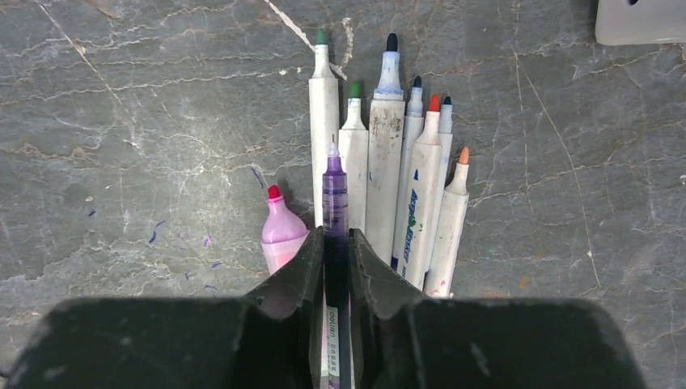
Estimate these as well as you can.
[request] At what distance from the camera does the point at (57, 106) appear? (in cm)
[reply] The camera is 15.9 cm from the point at (57, 106).
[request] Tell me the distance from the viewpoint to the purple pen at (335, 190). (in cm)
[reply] Depth: 12.0 cm.
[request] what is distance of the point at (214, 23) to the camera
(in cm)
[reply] 14.9 cm, roughly.
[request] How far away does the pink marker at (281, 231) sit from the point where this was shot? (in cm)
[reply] Roughly 16.0 cm.
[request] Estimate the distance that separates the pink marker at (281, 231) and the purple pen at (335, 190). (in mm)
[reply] 50 mm or so.
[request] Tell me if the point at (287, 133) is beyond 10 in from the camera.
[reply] no
